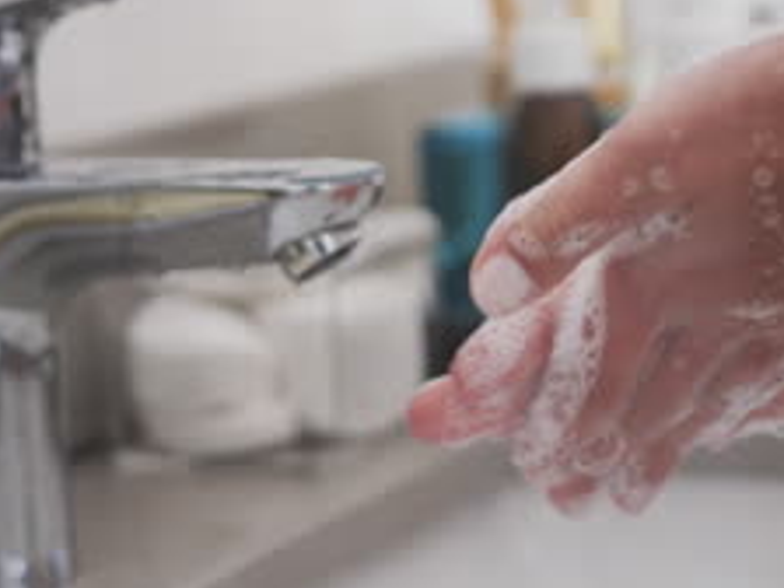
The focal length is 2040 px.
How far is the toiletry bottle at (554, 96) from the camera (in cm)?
96.3
